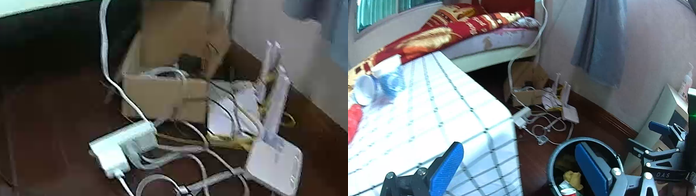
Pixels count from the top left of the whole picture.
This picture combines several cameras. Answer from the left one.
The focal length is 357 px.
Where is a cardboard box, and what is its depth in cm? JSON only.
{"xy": [164, 82], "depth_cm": 78.9}
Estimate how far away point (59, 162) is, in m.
0.743
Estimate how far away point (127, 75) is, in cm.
85.0
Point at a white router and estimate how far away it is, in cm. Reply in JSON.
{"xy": [271, 157], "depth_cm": 71.3}
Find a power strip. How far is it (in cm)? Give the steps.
Location: (123, 146)
Edge pixels: (98, 163), (156, 136)
Size in pixels = √((156 - 98)² + (163 - 136)²) = 64 px
Physical size ≈ 13.3 cm
Distance = focal length × physical size / size in pixels = 357 × 13.3 / 64 = 74.2 cm
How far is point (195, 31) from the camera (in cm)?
96.1
